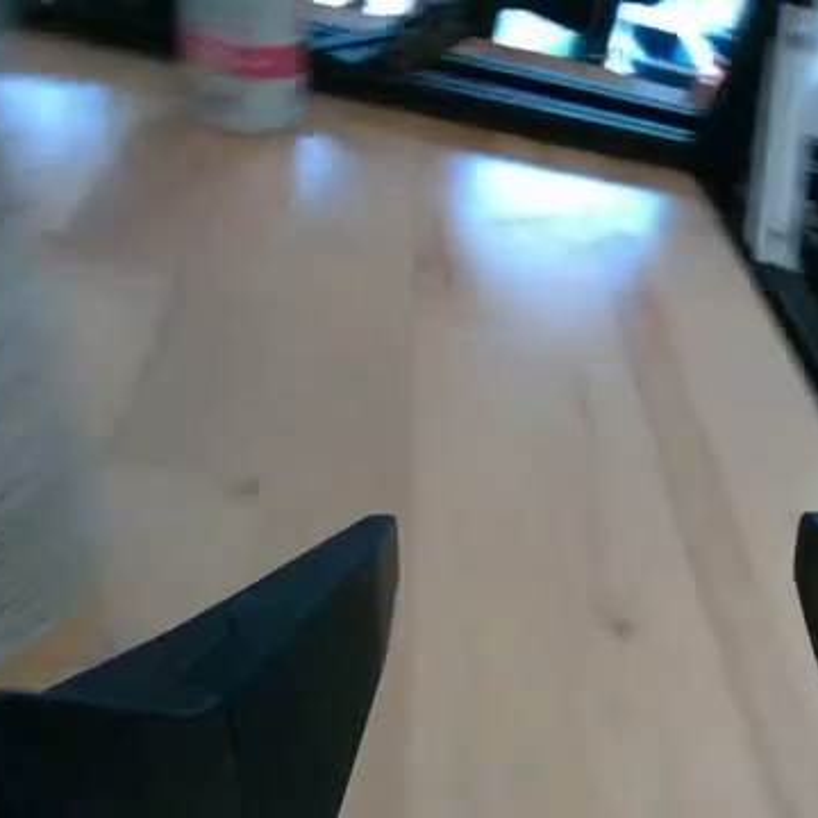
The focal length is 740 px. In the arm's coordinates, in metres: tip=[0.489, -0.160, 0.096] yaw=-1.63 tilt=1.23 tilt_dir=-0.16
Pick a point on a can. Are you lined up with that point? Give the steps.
Can: at (244, 48)
Going straight down, the gripper lands at: (447, 816)
Error right in the image ≈ -0.138 m
Error up in the image ≈ 0.318 m
Image right, in the arm's axes = (cos(yaw), sin(yaw)) = (cos(-1.63), sin(-1.63)) = (-0.059, -0.998)
Image up, in the arm's axes = (-sin(yaw), cos(yaw)) = (0.998, -0.059)
Move = error right × image right + error up × image up = -0.138 × (-0.059, -0.998) + 0.318 × (0.998, -0.059) = (0.326, 0.119) m
Target = tip + move = (0.489, -0.160) + (0.326, 0.119) = (0.815, -0.041) m
Distance to move = √(0.326² + 0.119²) = 0.347 m
Lined up (within 0.02 m)? 0.347 ≥ 0.02, so no
